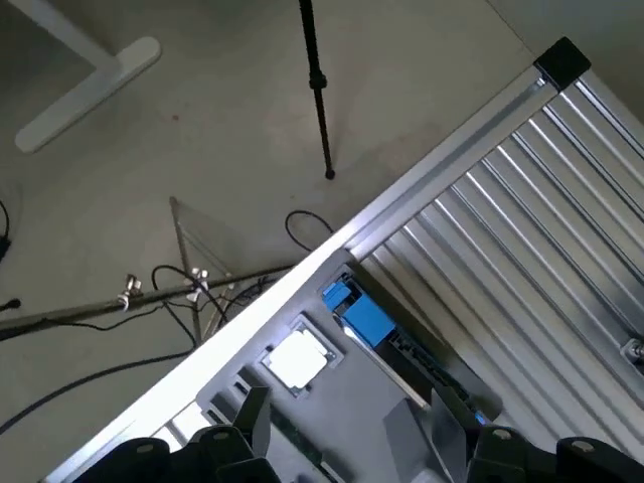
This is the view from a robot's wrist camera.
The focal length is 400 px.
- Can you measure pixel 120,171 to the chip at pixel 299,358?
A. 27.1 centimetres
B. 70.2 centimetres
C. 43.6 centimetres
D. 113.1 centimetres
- D
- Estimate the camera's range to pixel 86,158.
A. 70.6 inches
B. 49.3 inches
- B
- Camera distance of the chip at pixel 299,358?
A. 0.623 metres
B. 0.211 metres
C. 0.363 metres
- C
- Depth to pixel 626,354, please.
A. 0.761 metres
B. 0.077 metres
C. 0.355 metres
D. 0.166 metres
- C
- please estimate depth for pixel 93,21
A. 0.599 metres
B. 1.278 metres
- B
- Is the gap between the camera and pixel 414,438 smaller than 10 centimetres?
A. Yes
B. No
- B
